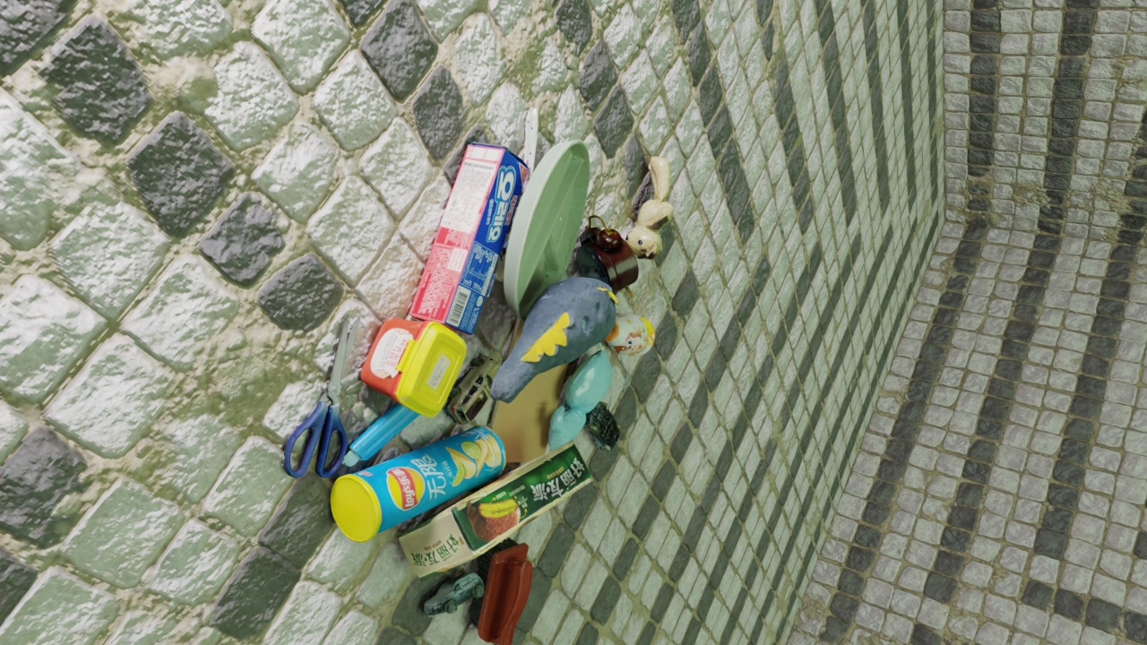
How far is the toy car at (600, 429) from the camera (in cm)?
127.8
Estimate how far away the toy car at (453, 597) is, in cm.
104.3
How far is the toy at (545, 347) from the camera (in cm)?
102.2
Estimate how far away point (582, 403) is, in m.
1.164
